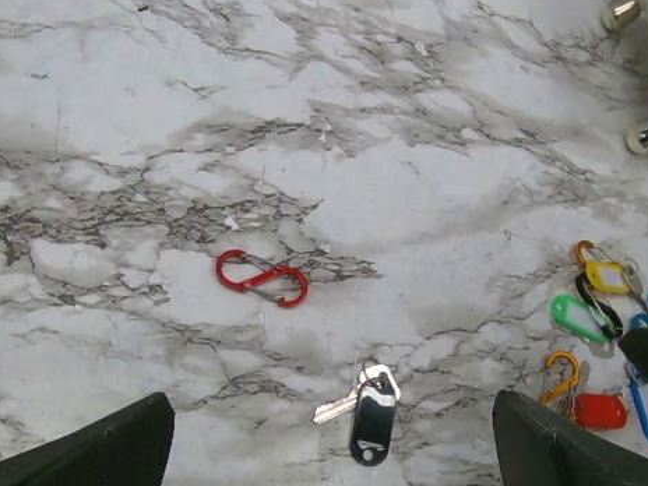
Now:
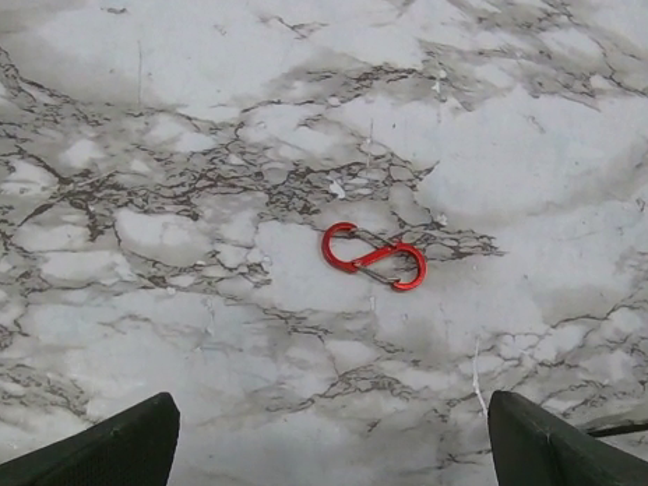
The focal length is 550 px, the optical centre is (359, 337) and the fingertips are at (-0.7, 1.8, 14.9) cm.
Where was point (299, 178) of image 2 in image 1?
[197, 213]
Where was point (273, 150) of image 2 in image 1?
[174, 190]
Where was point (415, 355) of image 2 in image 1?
[299, 362]
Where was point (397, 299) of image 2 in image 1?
[283, 315]
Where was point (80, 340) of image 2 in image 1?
out of view
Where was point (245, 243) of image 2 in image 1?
[147, 267]
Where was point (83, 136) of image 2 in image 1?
[4, 178]
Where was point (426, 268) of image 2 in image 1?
[310, 289]
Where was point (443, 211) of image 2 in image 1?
[327, 240]
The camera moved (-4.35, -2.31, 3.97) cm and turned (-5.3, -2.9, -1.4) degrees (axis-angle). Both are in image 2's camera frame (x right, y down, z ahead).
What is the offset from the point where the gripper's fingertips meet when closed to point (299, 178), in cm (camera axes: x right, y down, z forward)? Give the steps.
Same point in image 1: (197, 213)
Lens distortion: small
With the camera's turn undone = (197, 213) rotated by (5.3, 2.9, 1.4) degrees = (227, 157)
Parallax in x = 227 − 299 = -72 px
Pixels from centre = 227 − 359 = -132 px
Depth = (focal length × move right − pixels from centre × move ahead) ÷ parallax = (550 × (-4.35) − (-132) × 3.97) ÷ (-72) = (-2392.5 − (-524.04)) ÷ (-72) = -1868.46 ÷ (-72) = 26.0 cm
Right of the camera = (x − centre x) × depth ÷ focal length = (299 − 359) × 26.0 ÷ 550 = -2.8 cm
Down from the camera = (y − centre y) × depth ÷ focal length = (178 − 337) × 26.0 ÷ 550 = -7.5 cm
From the fingertips = (right, down, depth) − fingertips = (-2.8, -7.5, 26.0) − (-0.7, 1.8, 14.9) = (-2.1, -9.3, 11.1) cm
Between the fingers? no
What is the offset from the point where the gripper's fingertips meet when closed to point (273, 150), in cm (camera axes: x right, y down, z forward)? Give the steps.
Same point in image 1: (174, 190)
Lens distortion: small
With the camera's turn undone = (174, 190) rotated by (5.3, 2.9, 1.4) degrees = (204, 132)
Parallax in x = 204 − 273 = -69 px
Pixels from centre = 204 − 359 = -155 px
Depth = (focal length × move right − pixels from centre × move ahead) ÷ parallax = (550 × (-4.35) − (-155) × 3.97) ÷ (-69) = (-2392.5 − (-615.35)) ÷ (-69) = -1777.15 ÷ (-69) = 25.8 cm
Right of the camera = (x − centre x) × depth ÷ focal length = (273 − 359) × 25.8 ÷ 550 = -4.0 cm
Down from the camera = (y − centre y) × depth ÷ focal length = (150 − 337) × 25.8 ÷ 550 = -8.8 cm
From the fingertips = (right, down, depth) − fingertips = (-4.0, -8.8, 25.8) − (-0.7, 1.8, 14.9) = (-3.3, -10.6, 10.9) cm
Between the fingers? no
